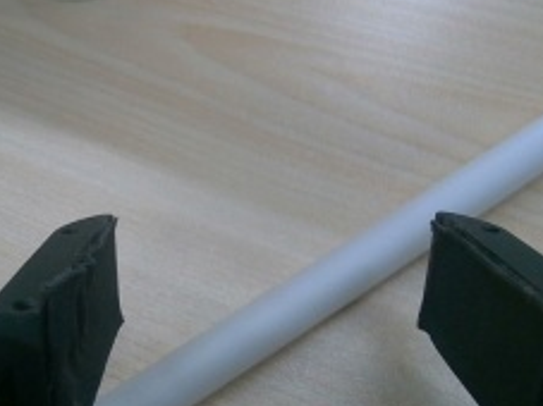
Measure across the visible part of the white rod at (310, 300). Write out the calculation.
True size ≈ 1.1 cm
Edges: (296, 278), (323, 318)
Size in the image = sqrt((323 - 296)^2 + (318 - 278)^2) = 48 px
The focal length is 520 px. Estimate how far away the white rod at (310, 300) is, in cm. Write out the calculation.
Distance = focal length * true size / size in the image = 520 * 1.1 / 48 = 11.9 cm
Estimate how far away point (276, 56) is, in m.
0.164
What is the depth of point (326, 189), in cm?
14.0
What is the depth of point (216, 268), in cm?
13.1
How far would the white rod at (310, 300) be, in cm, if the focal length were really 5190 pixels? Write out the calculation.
Distance = focal length * true size / size in the image = 5190 * 1.1 / 48 = 118.9 cm
